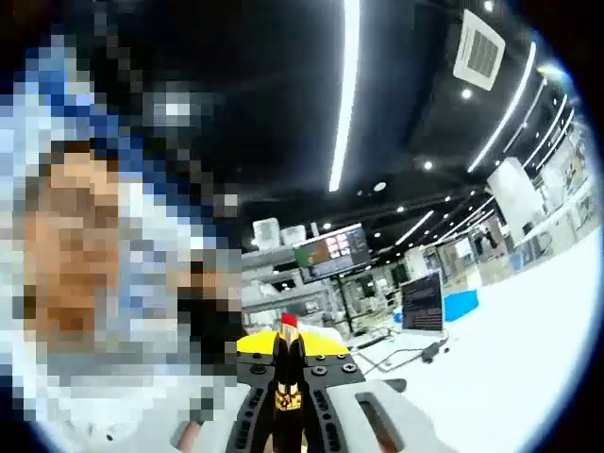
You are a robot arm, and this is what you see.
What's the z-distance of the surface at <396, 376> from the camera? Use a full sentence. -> The surface at <396, 376> appears at a camera distance of 36.4 cm.
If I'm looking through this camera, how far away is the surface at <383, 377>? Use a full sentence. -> The distance from the camera to the surface at <383, 377> is 38.9 cm.
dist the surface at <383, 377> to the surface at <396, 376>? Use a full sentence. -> The surface at <383, 377> and the surface at <396, 376> are 3.9 cm apart.
